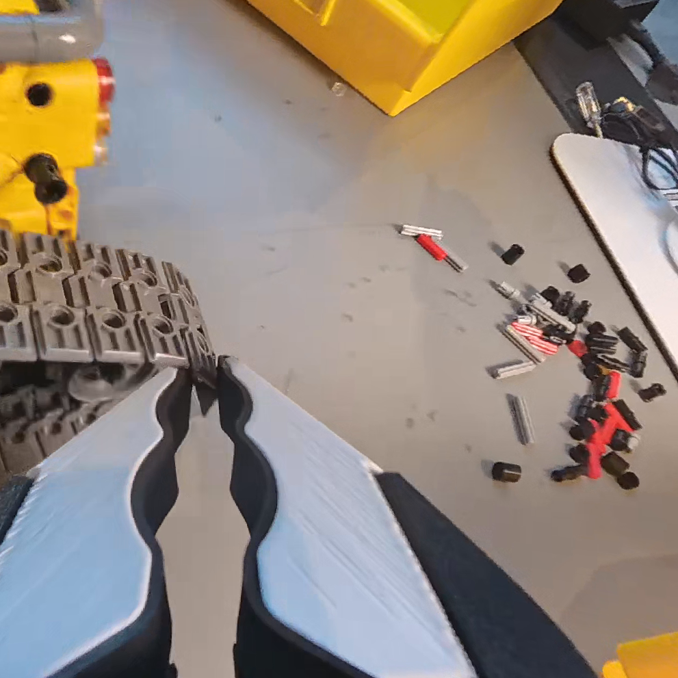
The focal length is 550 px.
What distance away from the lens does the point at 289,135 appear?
31.4 centimetres

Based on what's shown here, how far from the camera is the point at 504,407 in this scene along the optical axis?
0.876 ft

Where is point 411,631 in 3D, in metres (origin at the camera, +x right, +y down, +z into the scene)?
(0.009, 0.037, 0.069)

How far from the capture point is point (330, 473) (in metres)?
0.095

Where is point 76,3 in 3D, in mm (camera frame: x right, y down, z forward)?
(-52, -65, 110)

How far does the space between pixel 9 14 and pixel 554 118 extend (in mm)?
410

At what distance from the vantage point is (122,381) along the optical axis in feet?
0.458

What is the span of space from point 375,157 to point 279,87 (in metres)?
0.067

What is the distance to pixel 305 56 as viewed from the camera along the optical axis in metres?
0.365

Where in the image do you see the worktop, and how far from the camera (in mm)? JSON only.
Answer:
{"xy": [302, 162], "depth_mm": 306}

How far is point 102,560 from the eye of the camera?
69mm

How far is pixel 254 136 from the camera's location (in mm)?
302

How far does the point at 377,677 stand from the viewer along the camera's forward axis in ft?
0.202

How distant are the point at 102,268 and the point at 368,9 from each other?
25.1 cm

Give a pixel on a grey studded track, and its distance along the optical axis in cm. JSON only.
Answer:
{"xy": [10, 326], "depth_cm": 10.0}
